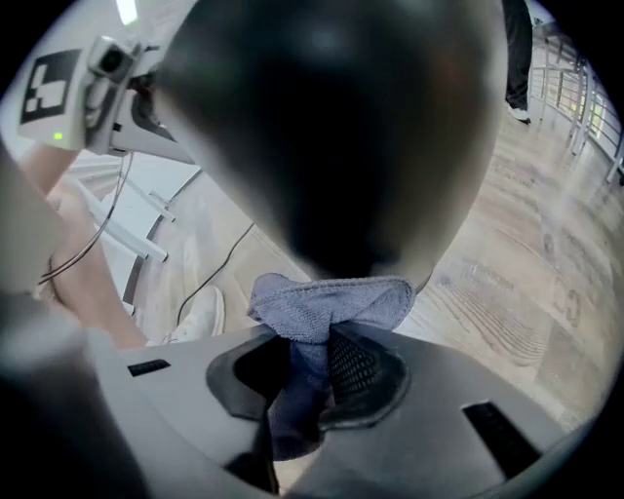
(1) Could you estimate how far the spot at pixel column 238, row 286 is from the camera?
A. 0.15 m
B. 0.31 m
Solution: B
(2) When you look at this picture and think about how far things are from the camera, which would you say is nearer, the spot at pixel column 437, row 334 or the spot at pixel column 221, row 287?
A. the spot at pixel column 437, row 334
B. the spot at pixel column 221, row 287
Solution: A
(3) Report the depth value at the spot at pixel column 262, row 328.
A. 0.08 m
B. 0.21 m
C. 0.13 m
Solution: A
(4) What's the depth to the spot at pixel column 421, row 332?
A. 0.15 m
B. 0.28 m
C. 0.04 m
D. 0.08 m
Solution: A
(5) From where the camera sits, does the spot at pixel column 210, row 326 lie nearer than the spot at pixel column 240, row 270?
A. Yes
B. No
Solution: A
